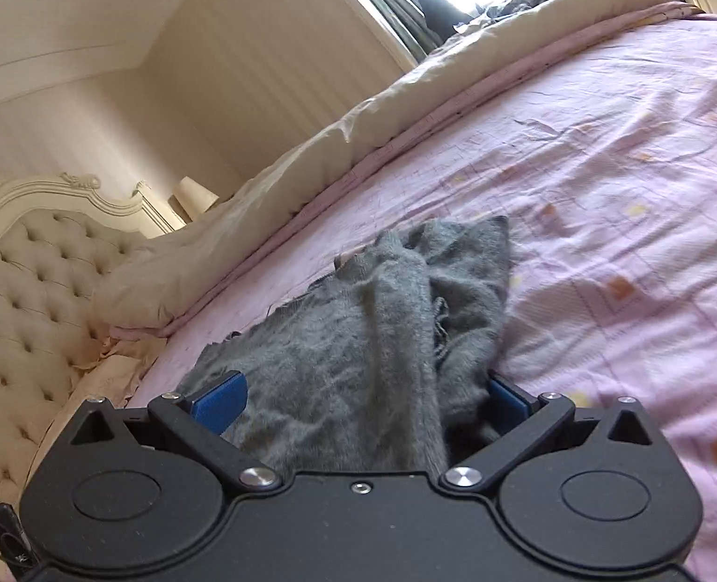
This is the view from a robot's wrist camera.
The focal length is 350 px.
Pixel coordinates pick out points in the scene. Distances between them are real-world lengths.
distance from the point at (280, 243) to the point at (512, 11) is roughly 0.79 m
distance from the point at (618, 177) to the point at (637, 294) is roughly 0.10 m
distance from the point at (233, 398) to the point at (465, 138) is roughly 0.41 m
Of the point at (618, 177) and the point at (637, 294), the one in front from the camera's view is the point at (637, 294).
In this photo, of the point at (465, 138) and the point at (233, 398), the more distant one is the point at (465, 138).
